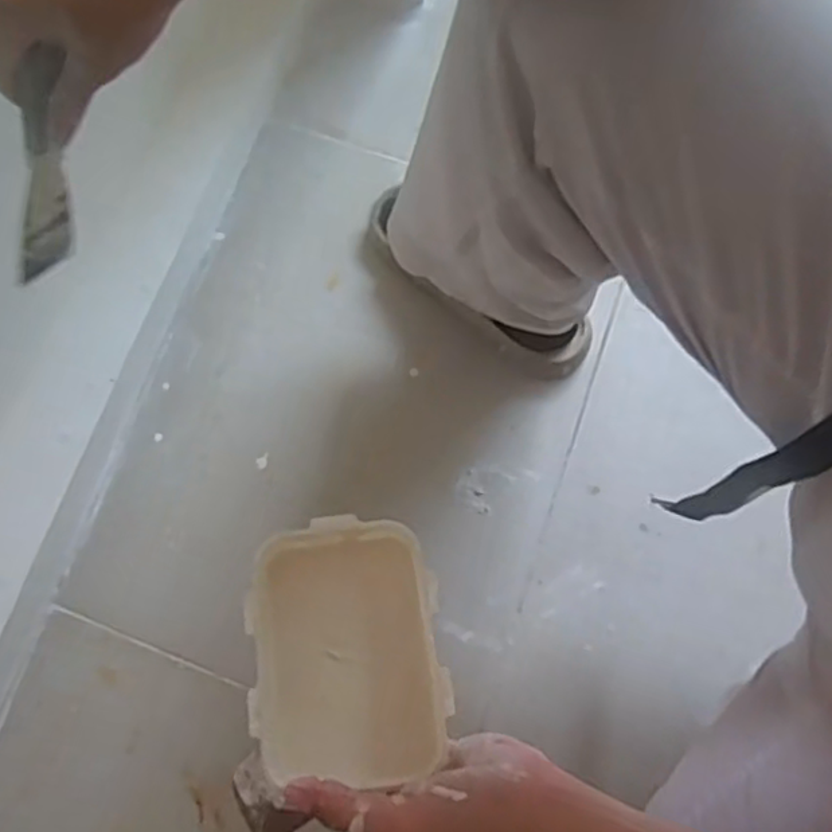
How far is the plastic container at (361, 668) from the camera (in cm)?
45.7
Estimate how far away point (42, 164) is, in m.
0.499
